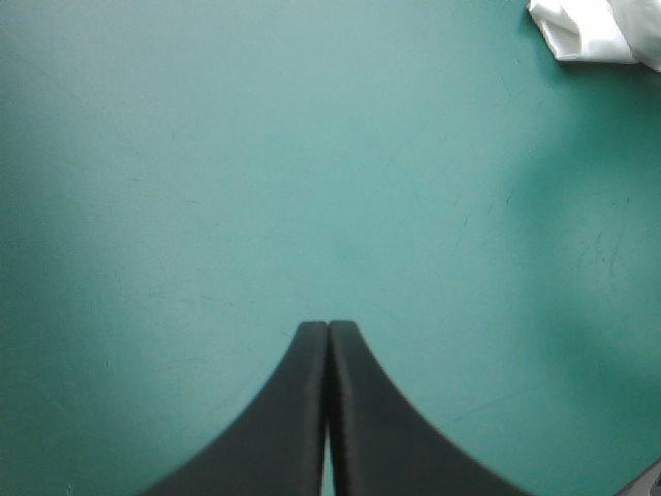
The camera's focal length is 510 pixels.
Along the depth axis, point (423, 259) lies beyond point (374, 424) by 341 millimetres.
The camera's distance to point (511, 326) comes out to 409 millimetres.
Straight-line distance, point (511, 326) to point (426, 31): 312 millimetres.
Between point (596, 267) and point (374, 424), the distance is 447 millimetres.
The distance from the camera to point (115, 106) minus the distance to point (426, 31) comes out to -128 millimetres.
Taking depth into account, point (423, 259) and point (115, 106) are 276 millimetres apart.
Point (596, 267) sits 457 millimetres from the camera.
